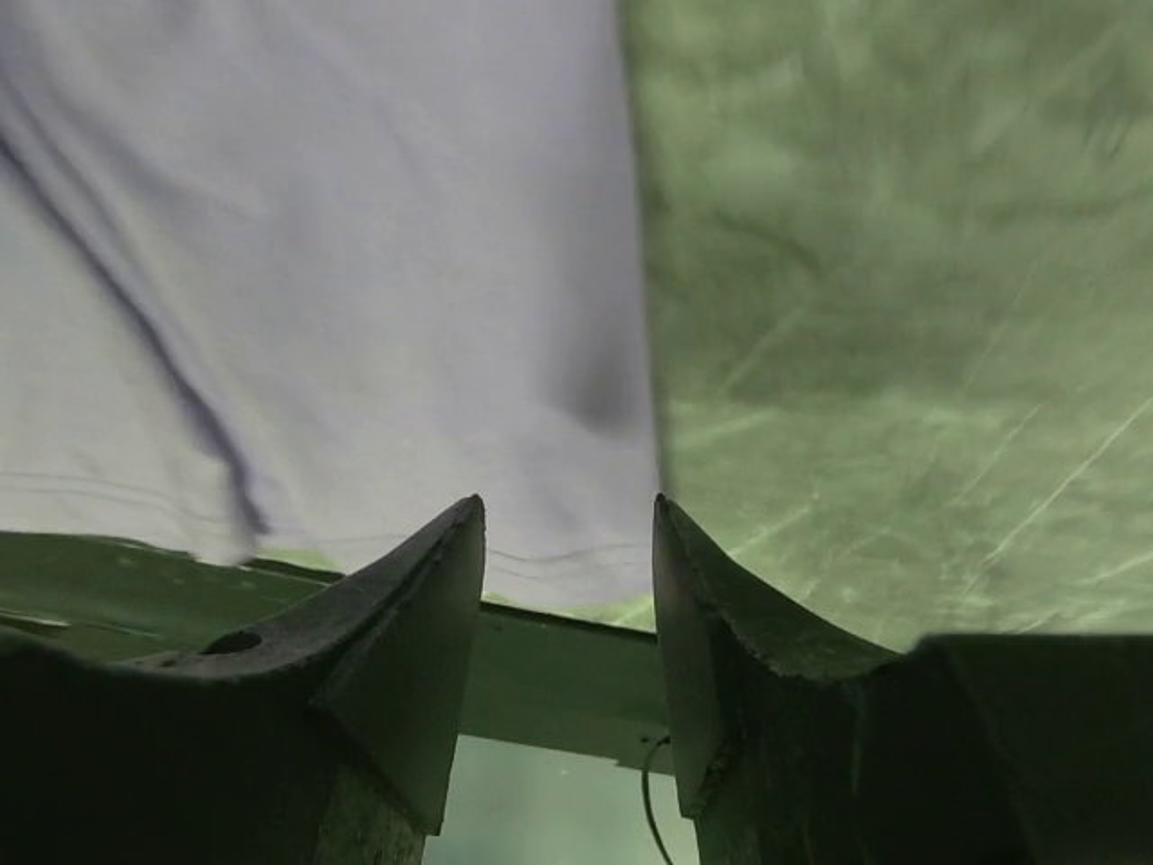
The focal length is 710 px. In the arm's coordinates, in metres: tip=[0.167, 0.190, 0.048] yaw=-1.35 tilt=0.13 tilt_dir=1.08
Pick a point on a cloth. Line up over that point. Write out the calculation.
Cloth: at (350, 215)
Going straight down, the gripper lands at: (586, 396)
Offset right in the image ≈ -0.048 m
Offset up in the image ≈ 0.048 m
Image right, in the arm's axes = (cos(yaw), sin(yaw)) = (cos(-1.35), sin(-1.35)) = (0.219, -0.976)
Image up, in the arm's axes = (-sin(yaw), cos(yaw)) = (0.976, 0.219)
Move = offset right · image right + offset up · image up = -0.048 · (0.219, -0.976) + 0.048 · (0.976, 0.219) = (0.036, 0.057) m
Target = tip + move = (0.167, 0.190) + (0.036, 0.057) = (0.203, 0.247) m
Distance to move = √(0.036² + 0.057²) = 0.067 m
Already lined up (within 0.02 m)? 0.067 ≥ 0.02, so no
